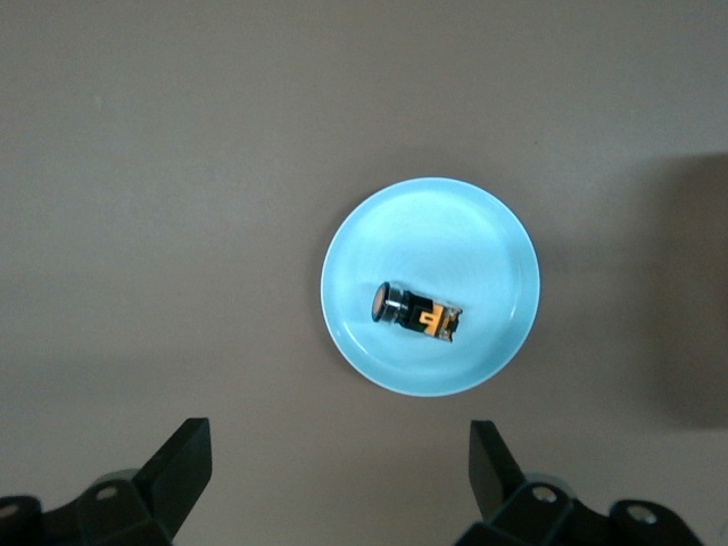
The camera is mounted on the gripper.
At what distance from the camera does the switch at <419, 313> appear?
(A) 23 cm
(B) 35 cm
(B)
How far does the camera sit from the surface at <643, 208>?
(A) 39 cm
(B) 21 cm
(A)
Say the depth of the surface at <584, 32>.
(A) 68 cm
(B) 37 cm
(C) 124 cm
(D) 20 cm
(B)
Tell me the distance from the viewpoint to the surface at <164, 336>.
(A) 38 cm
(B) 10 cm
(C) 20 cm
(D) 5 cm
(A)
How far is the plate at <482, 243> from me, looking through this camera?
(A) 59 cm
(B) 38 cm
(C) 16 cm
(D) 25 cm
(B)
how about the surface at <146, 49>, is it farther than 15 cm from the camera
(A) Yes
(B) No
(A)
